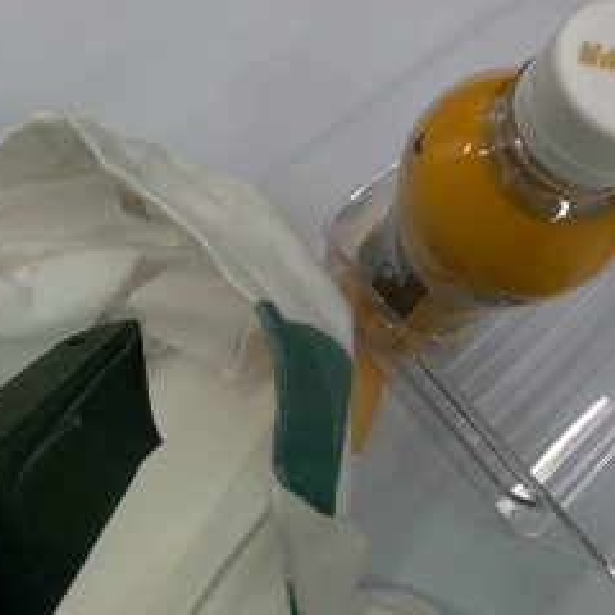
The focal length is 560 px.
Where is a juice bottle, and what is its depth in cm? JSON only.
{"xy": [534, 144], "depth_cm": 10.5}
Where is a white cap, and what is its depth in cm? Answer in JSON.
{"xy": [613, 83], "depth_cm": 9.3}
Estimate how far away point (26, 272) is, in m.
0.17
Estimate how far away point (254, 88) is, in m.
0.27
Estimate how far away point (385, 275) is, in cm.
17.9
